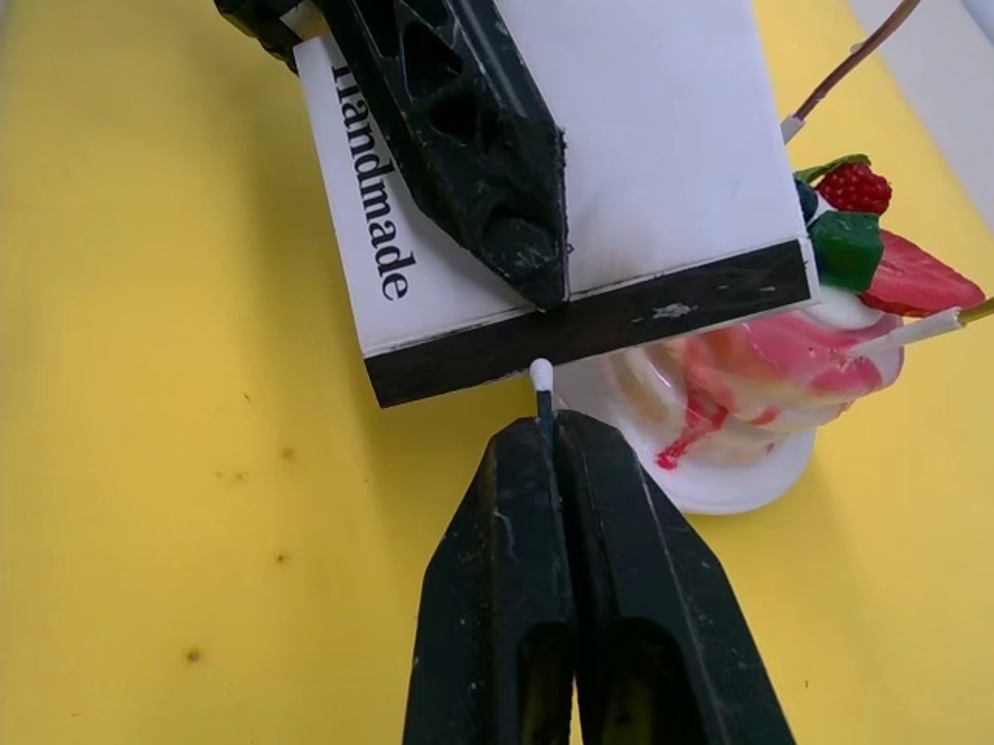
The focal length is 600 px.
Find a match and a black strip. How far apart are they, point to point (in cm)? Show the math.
Match: pixel (542, 390), depth ≈ 10.8 cm
Black strip: pixel (606, 325), depth ≈ 10.9 cm
Difference in the image plane ≈ 1.7 cm
Depth difference = 10.9 - 10.8 = 0.1 cm
Distance = √(difference in the image plane² + depth difference²) = √(1.7² + 0.1²) = 1.7 cm
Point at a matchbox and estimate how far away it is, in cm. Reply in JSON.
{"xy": [668, 171], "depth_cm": 10.8}
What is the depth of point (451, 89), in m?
0.105
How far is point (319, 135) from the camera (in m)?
0.125
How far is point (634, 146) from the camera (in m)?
0.109
